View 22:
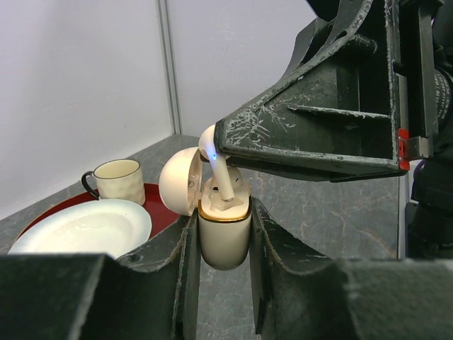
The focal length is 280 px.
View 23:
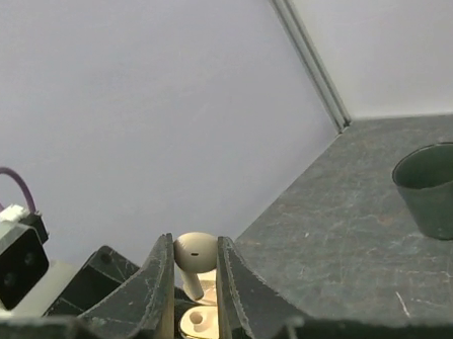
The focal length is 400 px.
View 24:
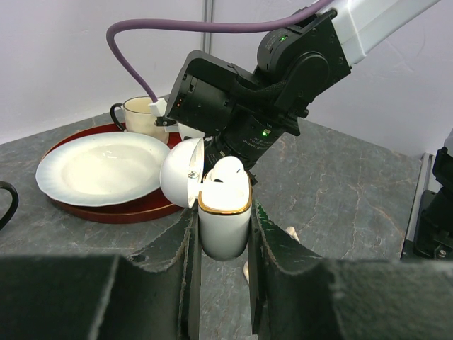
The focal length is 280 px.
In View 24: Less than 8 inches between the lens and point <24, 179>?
No.

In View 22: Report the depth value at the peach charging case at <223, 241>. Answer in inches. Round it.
4 inches.

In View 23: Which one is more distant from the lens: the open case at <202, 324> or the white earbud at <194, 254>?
The open case.

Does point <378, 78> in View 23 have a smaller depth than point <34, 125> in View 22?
No.

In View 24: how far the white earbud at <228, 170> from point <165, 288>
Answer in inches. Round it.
3 inches.

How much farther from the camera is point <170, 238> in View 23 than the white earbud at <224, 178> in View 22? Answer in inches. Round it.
1 inch.

